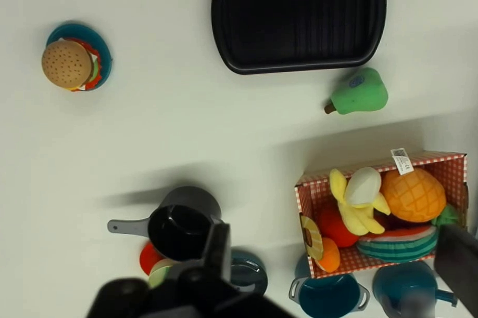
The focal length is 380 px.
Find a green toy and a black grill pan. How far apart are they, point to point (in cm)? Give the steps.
Green toy: at (363, 92), depth ≈ 58.2 cm
Black grill pan: at (295, 34), depth ≈ 58.4 cm
Gap across the image ≈ 13.7 cm
Depth gap = 58.4 − 58.2 = 0.2 cm
Distance = √(gap across the image² + depth gap²) = √(13.7² + 0.2²) = 13.7 cm
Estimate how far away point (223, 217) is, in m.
0.718
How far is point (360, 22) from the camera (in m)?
0.583
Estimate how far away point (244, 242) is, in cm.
74.1
